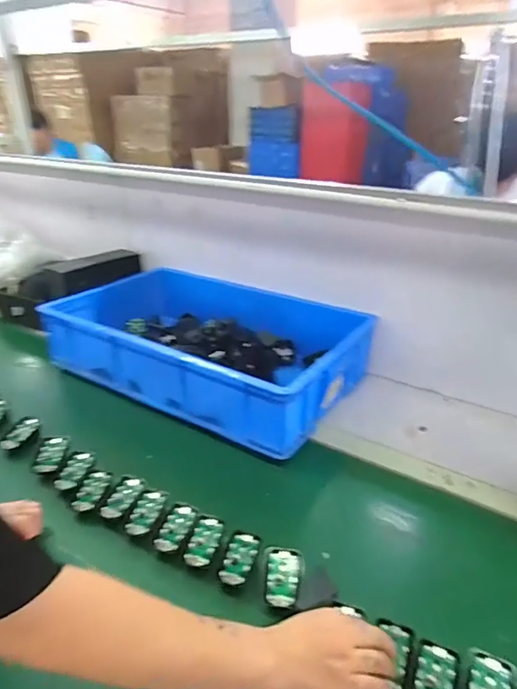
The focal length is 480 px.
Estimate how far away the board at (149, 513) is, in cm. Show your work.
Opposite edges: (159, 491), (133, 537)
True size ≈ 7.8 cm
Size in the image = √((159 - 133)² + (537 - 491)²) = 53 px
Depth = focal length × true size / size in the image = 480 × 7.8 / 53 = 70.6 cm
